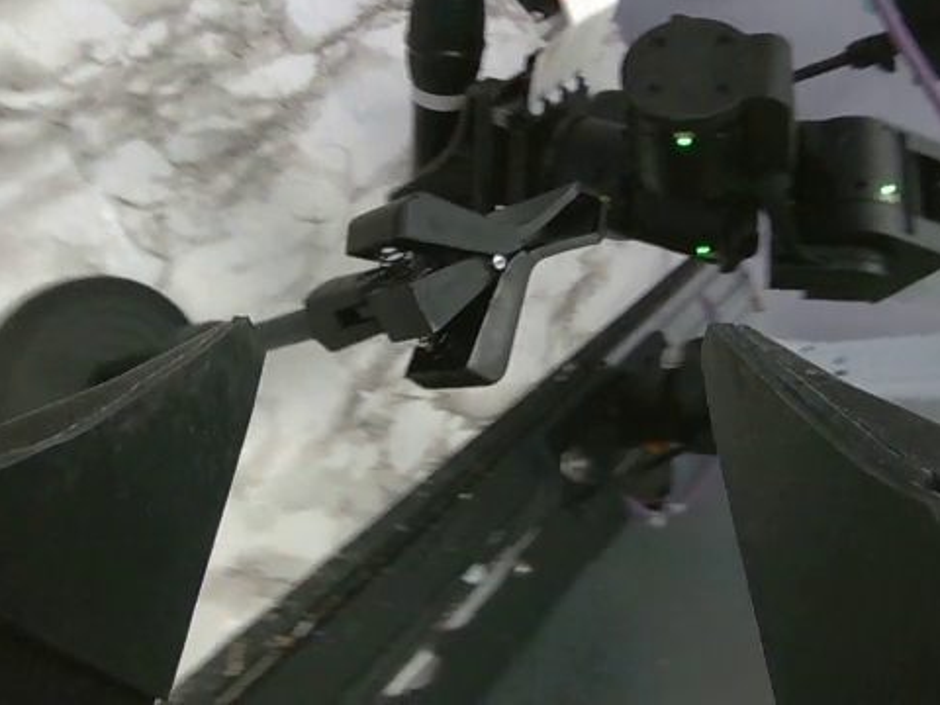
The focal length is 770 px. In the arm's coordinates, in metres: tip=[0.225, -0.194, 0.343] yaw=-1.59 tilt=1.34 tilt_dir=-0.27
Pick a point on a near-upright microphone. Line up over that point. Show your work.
Near-upright microphone: at (445, 38)
Going straight down, the gripper lands at: (12, 451)
Offset right in the picture ≈ 0.119 m
Offset up in the picture ≈ 0.210 m
Picture right, in the arm's axes = (cos(yaw), sin(yaw)) = (cos(-1.59), sin(-1.59)) = (-0.019, -1.000)
Picture up, in the arm's axes = (-sin(yaw), cos(yaw)) = (1.000, -0.019)
Move = offset right × picture right + offset up × picture up = 0.119 × (-0.019, -1.000) + 0.210 × (1.000, -0.019) = (0.208, -0.123) m
Target = tip + move = (0.225, -0.194) + (0.208, -0.123) = (0.433, -0.317) m
Length of the move = √(0.208² + (-0.123)²) = 0.242 m
Lined up before the move (within 0.02 m)? 0.242 ≥ 0.02, so no
